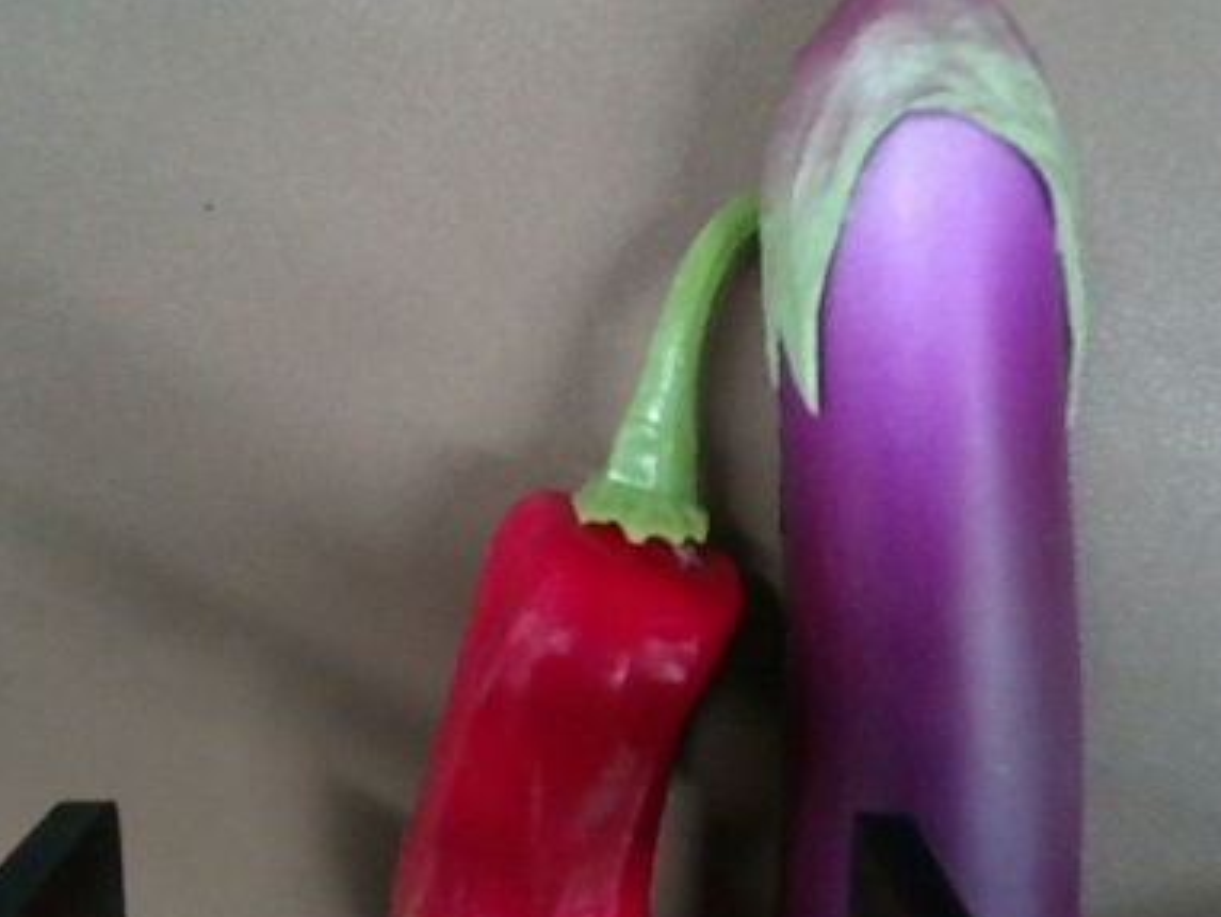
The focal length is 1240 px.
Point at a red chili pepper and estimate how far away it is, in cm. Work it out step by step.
Location: (541, 854)
Edges: (459, 656), (695, 701)
Size in pixels = sqrt((695 - 459)**2 + (701 - 656)**2) = 240 px
Real size ~ 2.9 cm
Depth = focal length * real size / size in pixels = 1240 * 2.9 / 240 = 15.0 cm
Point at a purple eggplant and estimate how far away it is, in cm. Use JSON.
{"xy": [934, 560], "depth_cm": 14.3}
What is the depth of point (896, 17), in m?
0.137
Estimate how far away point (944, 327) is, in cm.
13.7
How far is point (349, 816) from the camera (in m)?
0.190
